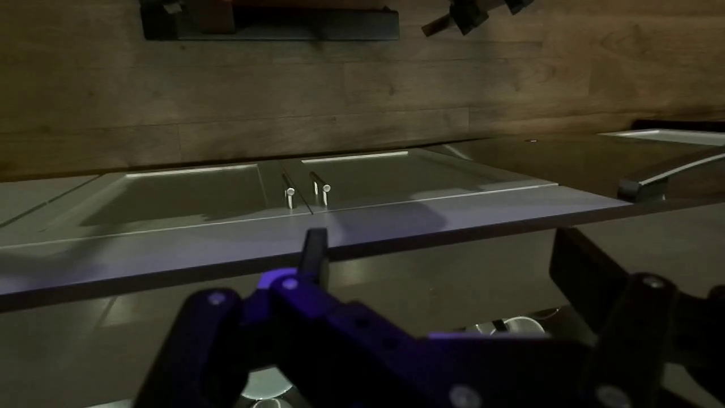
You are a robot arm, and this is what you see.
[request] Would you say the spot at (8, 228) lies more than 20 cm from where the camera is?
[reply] Yep
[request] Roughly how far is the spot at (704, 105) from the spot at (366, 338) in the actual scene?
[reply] 214 cm
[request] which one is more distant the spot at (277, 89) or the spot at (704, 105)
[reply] The spot at (704, 105)
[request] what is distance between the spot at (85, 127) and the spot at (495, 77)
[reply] 122 cm
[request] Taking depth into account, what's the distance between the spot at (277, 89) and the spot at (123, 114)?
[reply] 41 cm
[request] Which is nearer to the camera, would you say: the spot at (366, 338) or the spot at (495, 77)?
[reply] The spot at (366, 338)
